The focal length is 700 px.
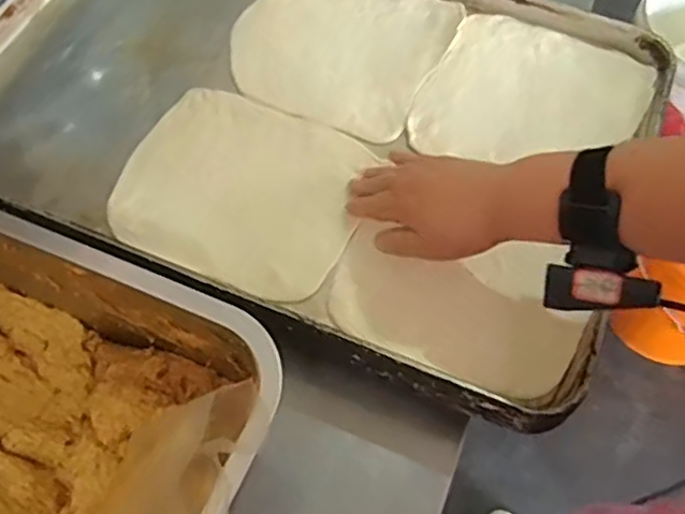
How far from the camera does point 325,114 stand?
628 millimetres

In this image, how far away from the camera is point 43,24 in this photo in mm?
652

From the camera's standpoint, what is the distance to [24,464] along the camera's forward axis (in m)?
0.49

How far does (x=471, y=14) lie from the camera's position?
0.70 meters

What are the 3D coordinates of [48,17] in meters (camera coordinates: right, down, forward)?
(-0.276, -0.225, 0.655)

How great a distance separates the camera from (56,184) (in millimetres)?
603

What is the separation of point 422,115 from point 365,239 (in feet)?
0.48

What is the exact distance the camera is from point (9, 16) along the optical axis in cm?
67.4

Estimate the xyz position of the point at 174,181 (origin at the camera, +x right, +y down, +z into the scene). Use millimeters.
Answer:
(-142, -64, 591)

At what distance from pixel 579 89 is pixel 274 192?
0.995ft

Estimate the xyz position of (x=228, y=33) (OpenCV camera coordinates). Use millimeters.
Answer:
(-113, -220, 687)

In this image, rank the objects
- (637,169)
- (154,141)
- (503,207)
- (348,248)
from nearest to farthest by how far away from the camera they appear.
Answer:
1. (637,169)
2. (503,207)
3. (348,248)
4. (154,141)

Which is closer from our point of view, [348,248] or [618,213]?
[618,213]

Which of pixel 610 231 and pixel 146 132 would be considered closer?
pixel 610 231

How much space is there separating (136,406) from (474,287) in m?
0.27

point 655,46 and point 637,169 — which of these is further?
point 655,46

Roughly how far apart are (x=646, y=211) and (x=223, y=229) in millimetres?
319

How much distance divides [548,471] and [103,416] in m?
1.06

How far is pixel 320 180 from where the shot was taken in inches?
23.61

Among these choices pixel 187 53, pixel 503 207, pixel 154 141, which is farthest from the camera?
pixel 187 53

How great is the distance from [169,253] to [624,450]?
3.538ft

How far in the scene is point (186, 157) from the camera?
1.979 feet

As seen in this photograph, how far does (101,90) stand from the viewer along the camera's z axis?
0.63 meters
